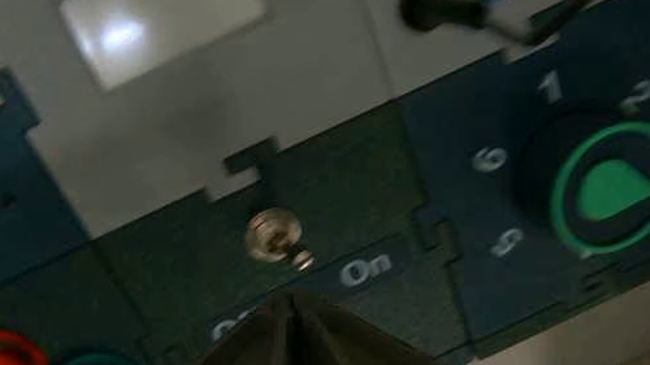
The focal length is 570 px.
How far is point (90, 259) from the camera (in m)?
0.173
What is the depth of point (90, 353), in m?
0.185
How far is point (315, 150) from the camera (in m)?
0.172
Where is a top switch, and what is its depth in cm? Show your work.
Pixel: (276, 237)
Edges: (276, 262), (286, 211)
Apparent span = sqrt((286 - 276)^2 + (262 - 211)^2) = 52 px
True span: about 1.7 cm
Depth = focal length * true span / apparent span = 570 * 1.7 / 52 = 18.6 cm
